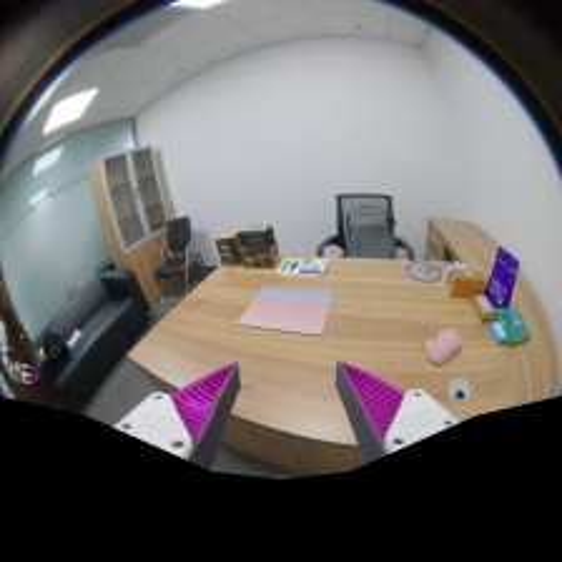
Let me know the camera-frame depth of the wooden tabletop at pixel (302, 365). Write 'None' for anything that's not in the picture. 0.49 m
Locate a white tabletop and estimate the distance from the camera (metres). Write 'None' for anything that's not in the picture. None
